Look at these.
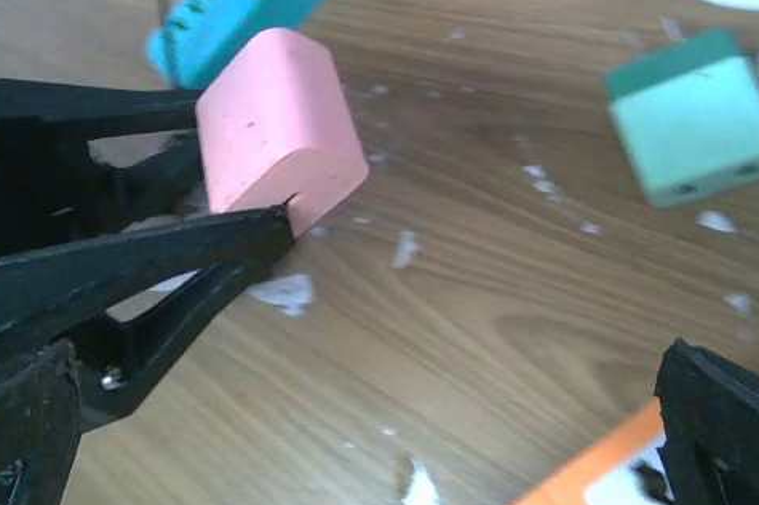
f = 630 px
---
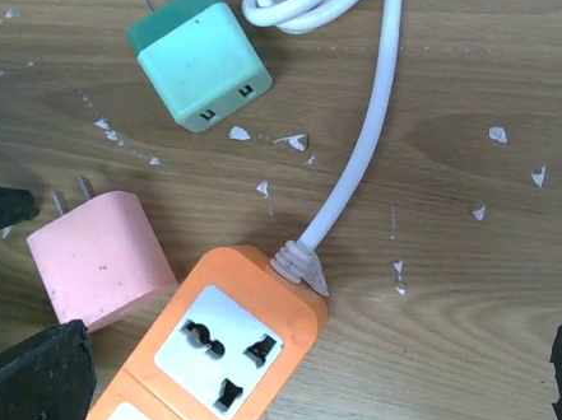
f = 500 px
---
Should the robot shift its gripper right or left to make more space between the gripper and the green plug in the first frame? Left.
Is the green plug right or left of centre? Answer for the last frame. Left.
